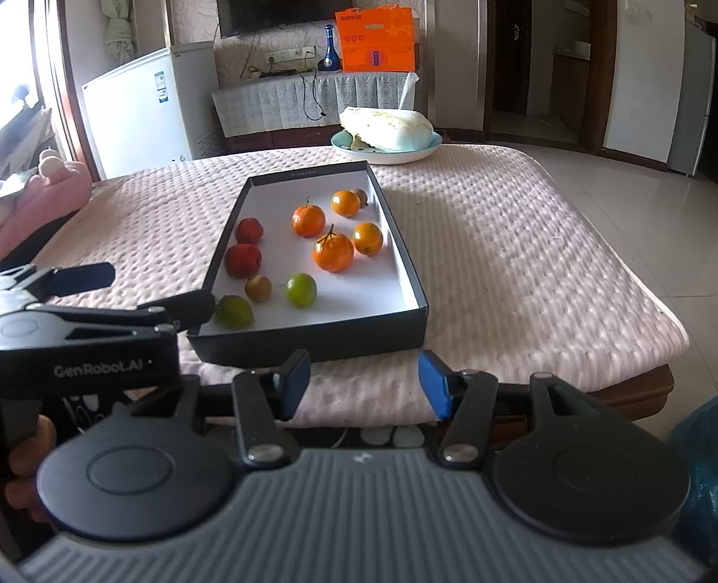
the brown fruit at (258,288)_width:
2.5 centimeters
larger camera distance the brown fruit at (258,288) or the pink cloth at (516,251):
the pink cloth
